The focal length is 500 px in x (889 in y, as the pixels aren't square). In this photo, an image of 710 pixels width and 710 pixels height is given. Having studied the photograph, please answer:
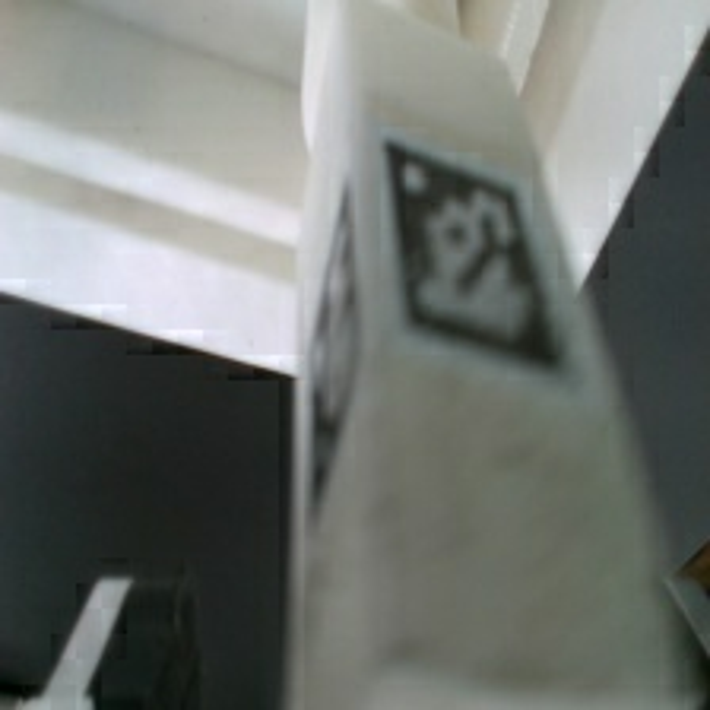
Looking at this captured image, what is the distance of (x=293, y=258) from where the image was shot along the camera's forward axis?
0.125 m

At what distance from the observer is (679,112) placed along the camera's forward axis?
0.135m

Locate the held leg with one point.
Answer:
(445, 445)

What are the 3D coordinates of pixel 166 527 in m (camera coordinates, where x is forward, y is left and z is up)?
(0.235, 0.091, -0.047)

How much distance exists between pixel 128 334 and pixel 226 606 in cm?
12.7

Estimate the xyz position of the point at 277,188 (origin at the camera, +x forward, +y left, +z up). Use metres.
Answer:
(0.122, 0.020, 0.022)

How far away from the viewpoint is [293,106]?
0.432ft

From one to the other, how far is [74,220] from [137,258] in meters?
0.014

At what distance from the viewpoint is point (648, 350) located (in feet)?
0.584

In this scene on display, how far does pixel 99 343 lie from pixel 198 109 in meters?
0.082

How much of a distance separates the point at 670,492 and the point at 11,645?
0.357 m

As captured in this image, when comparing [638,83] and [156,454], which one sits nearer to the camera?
[638,83]

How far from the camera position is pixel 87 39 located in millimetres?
121

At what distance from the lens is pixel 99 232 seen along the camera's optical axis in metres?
0.117

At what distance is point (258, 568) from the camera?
253 mm

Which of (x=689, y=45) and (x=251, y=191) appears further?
(x=251, y=191)

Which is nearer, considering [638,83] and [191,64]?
[638,83]

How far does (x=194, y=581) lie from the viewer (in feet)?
0.848
